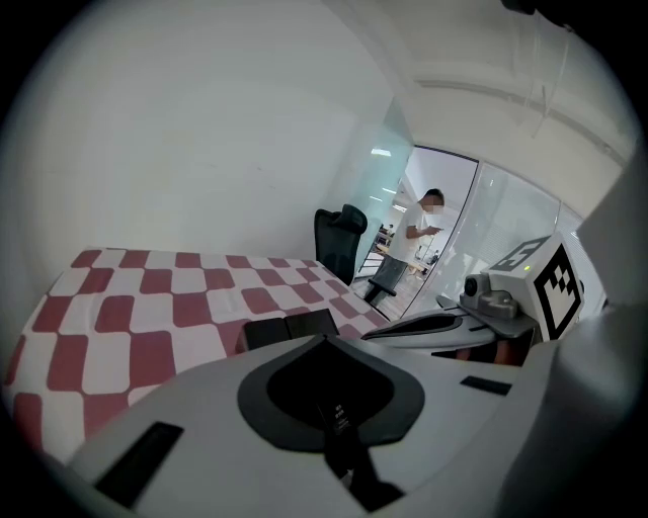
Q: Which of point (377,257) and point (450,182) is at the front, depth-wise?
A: Point (450,182)
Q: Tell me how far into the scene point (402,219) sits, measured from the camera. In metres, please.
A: 1.55 metres
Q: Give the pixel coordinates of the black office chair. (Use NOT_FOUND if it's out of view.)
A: (338,237)
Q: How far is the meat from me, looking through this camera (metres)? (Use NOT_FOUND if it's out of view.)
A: NOT_FOUND
